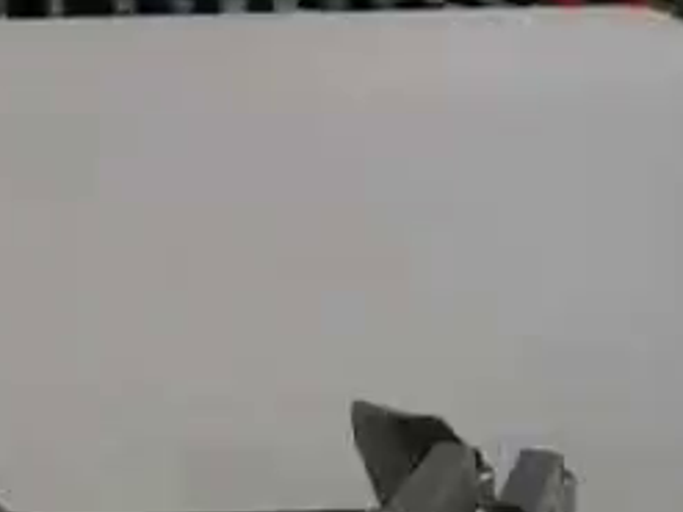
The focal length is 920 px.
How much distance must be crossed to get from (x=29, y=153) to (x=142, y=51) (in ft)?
0.484

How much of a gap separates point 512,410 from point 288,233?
0.132m

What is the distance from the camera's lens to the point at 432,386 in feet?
1.135

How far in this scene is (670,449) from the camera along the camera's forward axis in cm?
33.4

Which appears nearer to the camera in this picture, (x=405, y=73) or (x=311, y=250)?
(x=311, y=250)

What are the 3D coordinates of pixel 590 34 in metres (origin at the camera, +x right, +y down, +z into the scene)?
(0.163, -0.149, 0.658)

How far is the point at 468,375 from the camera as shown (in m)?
0.353

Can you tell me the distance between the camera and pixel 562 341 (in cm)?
37.7

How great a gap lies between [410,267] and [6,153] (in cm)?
21.7

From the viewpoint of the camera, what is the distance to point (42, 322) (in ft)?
1.148

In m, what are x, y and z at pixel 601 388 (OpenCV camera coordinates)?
(0.091, 0.048, 0.356)

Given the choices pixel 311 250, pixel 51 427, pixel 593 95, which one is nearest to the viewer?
pixel 51 427

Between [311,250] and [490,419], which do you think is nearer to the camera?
[490,419]

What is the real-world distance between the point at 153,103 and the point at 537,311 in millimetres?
250

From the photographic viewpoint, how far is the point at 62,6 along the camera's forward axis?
1.021m

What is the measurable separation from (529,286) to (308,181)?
119 mm

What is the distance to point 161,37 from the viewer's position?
1.985ft

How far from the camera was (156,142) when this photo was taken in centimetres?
48.1

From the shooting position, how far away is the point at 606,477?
1.045 feet

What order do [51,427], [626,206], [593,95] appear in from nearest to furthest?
[51,427] < [626,206] < [593,95]

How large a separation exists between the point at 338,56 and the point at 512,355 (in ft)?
0.958

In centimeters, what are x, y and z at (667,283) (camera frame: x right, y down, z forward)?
(13.3, 1.1, 41.8)
